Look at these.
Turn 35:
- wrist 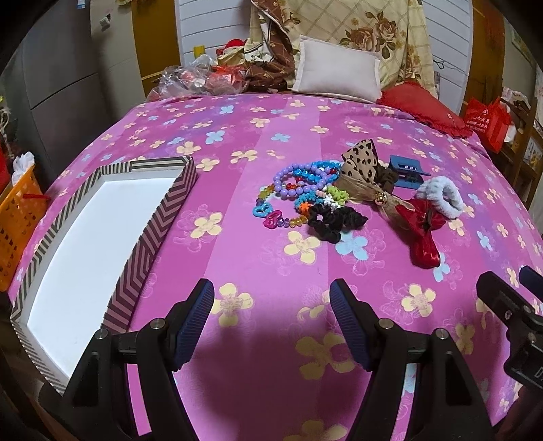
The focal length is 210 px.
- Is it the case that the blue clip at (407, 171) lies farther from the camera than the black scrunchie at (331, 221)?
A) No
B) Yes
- B
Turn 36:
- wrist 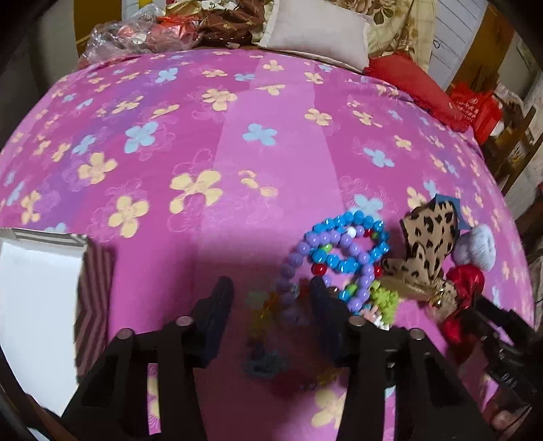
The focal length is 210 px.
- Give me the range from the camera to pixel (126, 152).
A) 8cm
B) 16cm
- B
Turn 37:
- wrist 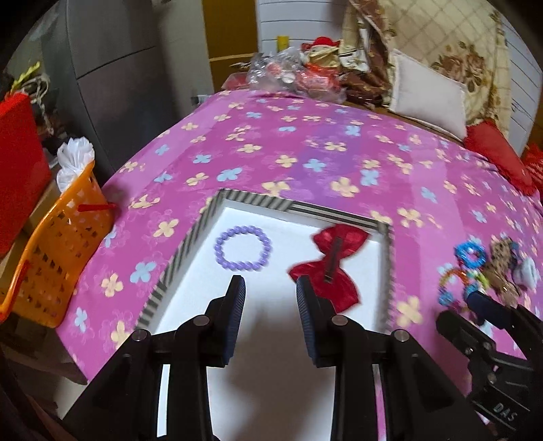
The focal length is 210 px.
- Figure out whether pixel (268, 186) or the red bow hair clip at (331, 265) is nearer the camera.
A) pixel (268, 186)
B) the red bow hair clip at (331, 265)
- B
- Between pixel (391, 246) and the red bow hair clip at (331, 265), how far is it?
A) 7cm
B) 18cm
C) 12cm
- A
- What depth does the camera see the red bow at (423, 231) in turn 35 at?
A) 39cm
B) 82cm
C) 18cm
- C
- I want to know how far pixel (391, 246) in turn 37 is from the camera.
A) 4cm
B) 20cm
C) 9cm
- B
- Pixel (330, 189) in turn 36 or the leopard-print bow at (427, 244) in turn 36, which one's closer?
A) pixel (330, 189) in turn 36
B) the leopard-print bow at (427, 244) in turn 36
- B
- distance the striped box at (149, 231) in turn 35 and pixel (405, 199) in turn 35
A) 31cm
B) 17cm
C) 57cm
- A
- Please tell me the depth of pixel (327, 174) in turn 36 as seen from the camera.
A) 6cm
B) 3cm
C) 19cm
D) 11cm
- C
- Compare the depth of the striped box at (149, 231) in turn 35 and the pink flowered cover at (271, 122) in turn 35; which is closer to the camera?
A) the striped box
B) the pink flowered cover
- A
